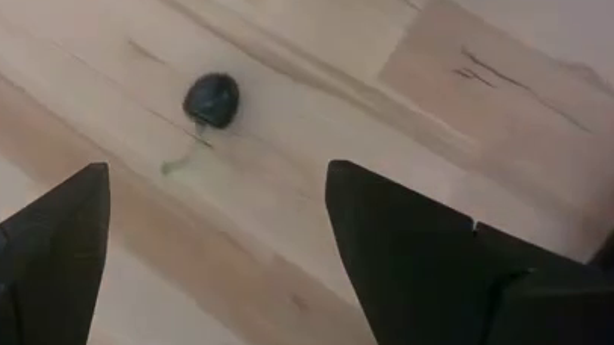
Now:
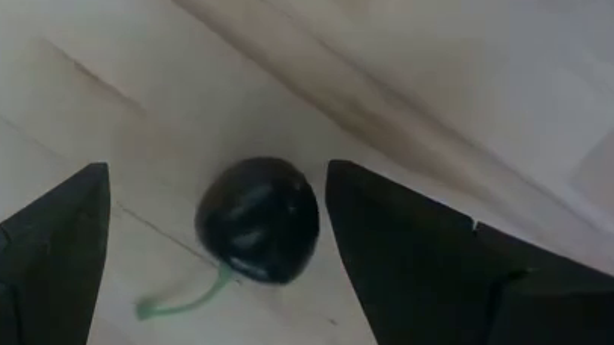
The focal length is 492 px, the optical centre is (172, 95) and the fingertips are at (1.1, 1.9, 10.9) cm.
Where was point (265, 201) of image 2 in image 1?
[213, 90]
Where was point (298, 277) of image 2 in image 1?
[232, 123]
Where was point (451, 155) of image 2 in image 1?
[318, 72]
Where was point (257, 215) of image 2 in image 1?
[209, 96]
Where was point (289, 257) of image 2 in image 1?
[225, 114]
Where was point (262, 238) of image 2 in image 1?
[212, 105]
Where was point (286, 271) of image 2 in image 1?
[224, 119]
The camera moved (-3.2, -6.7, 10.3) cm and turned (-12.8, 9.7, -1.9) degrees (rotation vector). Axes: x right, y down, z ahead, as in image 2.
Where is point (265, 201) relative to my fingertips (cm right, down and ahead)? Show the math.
Match in image 1: (213, 90)
Lens distortion: small
Without the rotation = (213, 90) rotated by (12.8, -9.7, 1.9) degrees = (131, -22)
Shift in y = -22 - 201 = -223 px
Pixels from centre = -22 - 95 = -117 px
Depth = (focal length · move down - pixels from centre · move ahead) / shift = (492 · (-6.7) - (-117) · 10.3) / (-223) = (-3296.4 - (-1205.1)) / (-223) = -2091.3 / (-223) = 9.4 cm
Right of the camera = (x - centre x) · depth / focal length = (265 - 172) · 9.4 / 492 = 1.8 cm
Down from the camera = (y - centre y) · depth / focal length = (201 - 95) · 9.4 / 492 = 2.0 cm
From the fingertips = (right, down, depth) - fingertips = (1.8, 2.0, 9.4) - (1.1, 1.9, 10.9) = (0.7, 0.1, -1.5) cm
If I closed now, would that point be between the fingertips? yes
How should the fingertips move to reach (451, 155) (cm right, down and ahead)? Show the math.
Match in image 1: (318, 72)
Lens distortion: small
Without the rotation = (318, 72) rotated by (12.8, -9.7, 1.9) degrees = (237, -35)
Shift in x = 237 - 451 = -214 px
Pixels from centre = 237 - 172 = 65 px
Depth = (focal length · move right - pixels from centre · move ahead) / shift = (492 · (-3.2) - 65 · 10.3) / (-214) = (-1574.4 - 669.5) / (-214) = -2243.9 / (-214) = 10.5 cm
Right of the camera = (x - centre x) · depth / focal length = (451 - 172) · 10.5 / 492 = 6.0 cm
Down from the camera = (y - centre y) · depth / focal length = (155 - 95) · 10.5 / 492 = 1.3 cm
From the fingertips = (right, down, depth) - fingertips = (6.0, 1.3, 10.5) - (1.1, 1.9, 10.9) = (4.9, -0.6, -0.4) cm
If I closed now, would that point be between the fingertips? maybe
